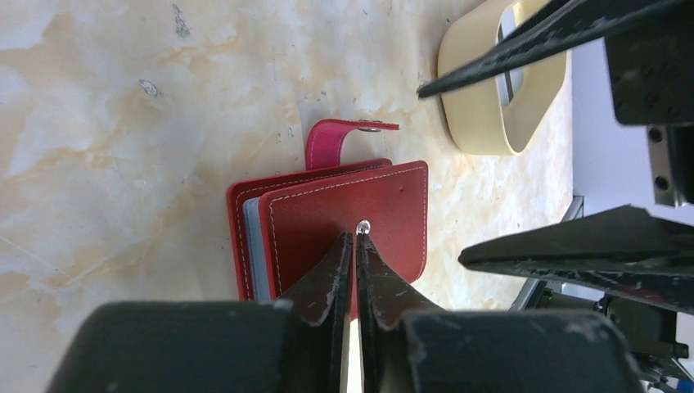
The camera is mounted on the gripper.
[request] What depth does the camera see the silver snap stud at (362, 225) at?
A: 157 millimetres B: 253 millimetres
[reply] A
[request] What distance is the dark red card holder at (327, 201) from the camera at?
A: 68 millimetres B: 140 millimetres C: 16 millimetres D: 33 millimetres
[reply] B
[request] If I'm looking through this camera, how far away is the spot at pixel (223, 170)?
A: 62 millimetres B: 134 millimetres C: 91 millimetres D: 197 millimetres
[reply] B
